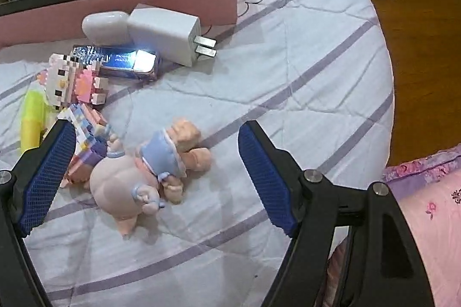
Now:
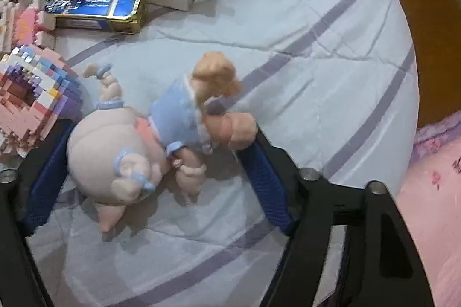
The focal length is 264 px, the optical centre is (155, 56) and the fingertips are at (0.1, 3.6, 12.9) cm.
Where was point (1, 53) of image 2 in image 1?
[63, 103]
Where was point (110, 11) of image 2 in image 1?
[134, 65]
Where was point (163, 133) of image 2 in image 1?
[154, 167]
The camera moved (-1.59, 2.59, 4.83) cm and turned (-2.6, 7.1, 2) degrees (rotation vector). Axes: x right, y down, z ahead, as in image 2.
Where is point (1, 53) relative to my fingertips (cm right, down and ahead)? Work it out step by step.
Same point in image 1: (63, 103)
Lens distortion: too large to triangulate
Depth by eye ≈ 13.4 cm
Right of the camera ≈ -8.8 cm
Down from the camera ≈ -0.2 cm
From the fingertips = (right, down, depth) - fingertips = (-8.8, -0.2, 13.4) - (0.1, 3.6, 12.9) = (-8.9, -3.8, 0.5) cm
If I closed now, would that point be between the fingertips? no
